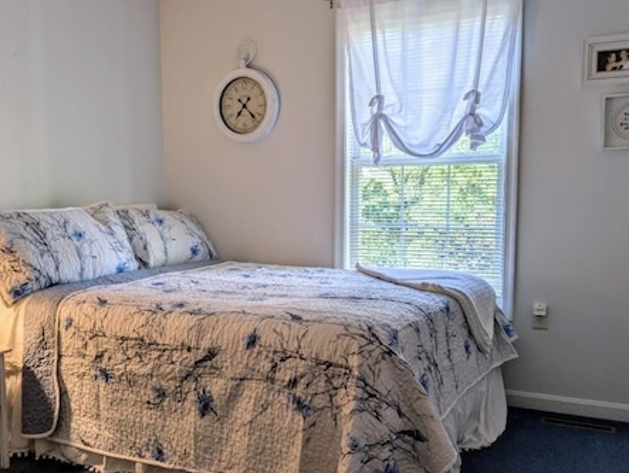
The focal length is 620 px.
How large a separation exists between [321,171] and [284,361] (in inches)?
72.5

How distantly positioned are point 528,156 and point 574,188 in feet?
0.91

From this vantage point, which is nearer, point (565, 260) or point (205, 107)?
point (565, 260)

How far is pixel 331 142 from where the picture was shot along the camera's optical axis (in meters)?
3.74

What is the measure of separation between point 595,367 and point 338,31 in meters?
2.31

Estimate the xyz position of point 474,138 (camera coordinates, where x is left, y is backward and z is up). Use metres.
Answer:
(-0.84, -3.29, 0.51)

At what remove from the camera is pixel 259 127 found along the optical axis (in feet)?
12.9

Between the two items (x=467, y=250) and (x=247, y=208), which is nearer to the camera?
(x=467, y=250)

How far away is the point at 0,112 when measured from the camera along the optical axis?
3.11 m

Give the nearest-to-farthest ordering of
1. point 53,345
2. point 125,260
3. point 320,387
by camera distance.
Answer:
1. point 320,387
2. point 53,345
3. point 125,260

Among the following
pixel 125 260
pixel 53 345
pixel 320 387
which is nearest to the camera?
pixel 320 387

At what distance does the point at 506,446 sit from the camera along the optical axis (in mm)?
2798

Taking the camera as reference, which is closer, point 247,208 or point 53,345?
point 53,345

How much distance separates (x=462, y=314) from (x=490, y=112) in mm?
1143

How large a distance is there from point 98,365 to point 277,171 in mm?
1813

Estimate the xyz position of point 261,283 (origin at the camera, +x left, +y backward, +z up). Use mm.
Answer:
(260, -3034, -232)

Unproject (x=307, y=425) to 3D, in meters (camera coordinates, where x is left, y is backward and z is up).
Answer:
(0.02, -2.08, -0.64)

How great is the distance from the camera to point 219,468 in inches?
88.4

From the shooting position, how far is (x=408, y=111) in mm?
3445

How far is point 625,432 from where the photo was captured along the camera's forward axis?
2.98 metres

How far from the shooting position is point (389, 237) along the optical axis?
3.61 m

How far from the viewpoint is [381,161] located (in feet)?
11.8

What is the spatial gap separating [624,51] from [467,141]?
0.83m
